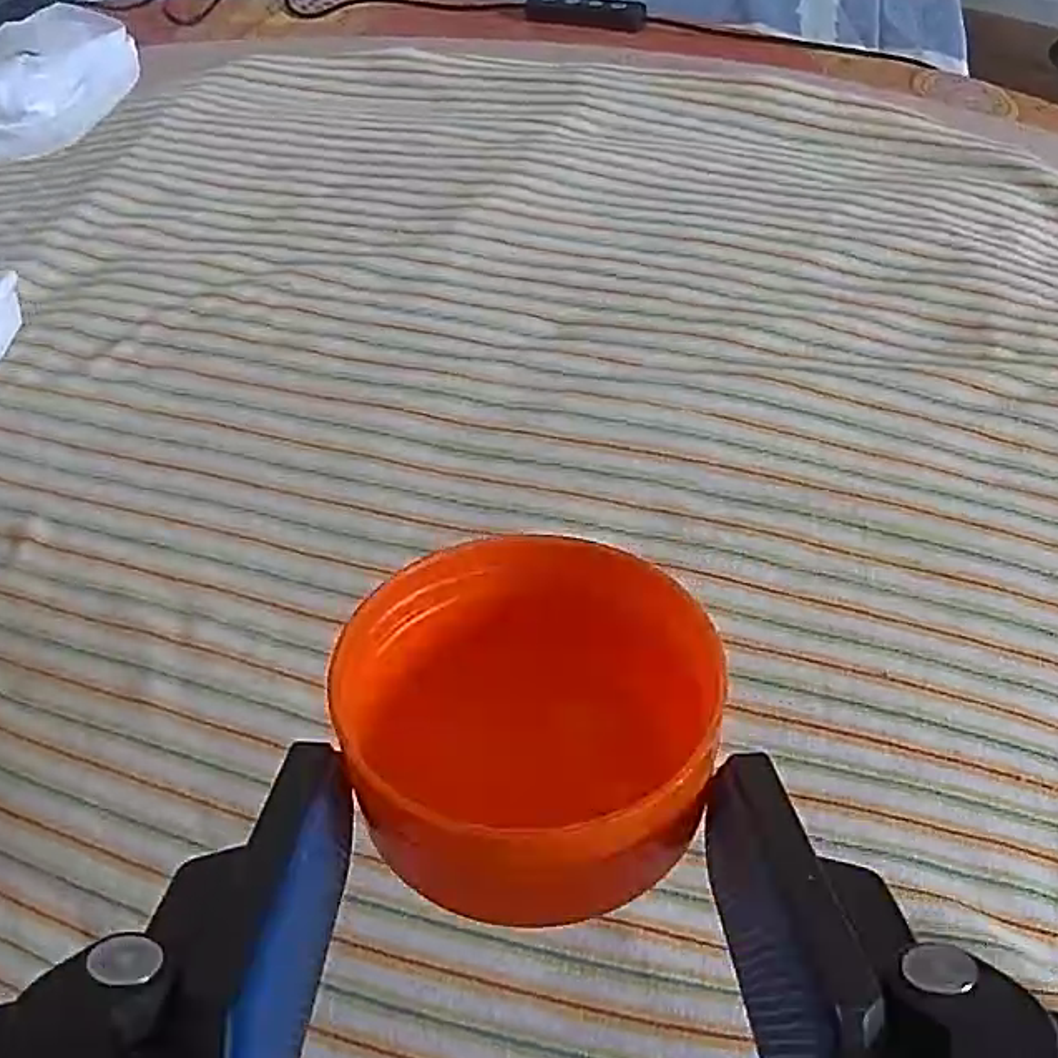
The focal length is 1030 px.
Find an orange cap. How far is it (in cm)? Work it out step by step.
Location: (524, 700)
Opposite edges: (527, 537), (527, 924)
Apparent size = 924 - 537 = 387 px
Actual size ≈ 4.6 cm
Distance from the camera = focal length · actual size / apparent size = 1030 · 4.6 / 387 = 12.2 cm
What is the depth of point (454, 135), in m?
0.394
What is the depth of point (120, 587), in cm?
24.3
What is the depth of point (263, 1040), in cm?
6.9
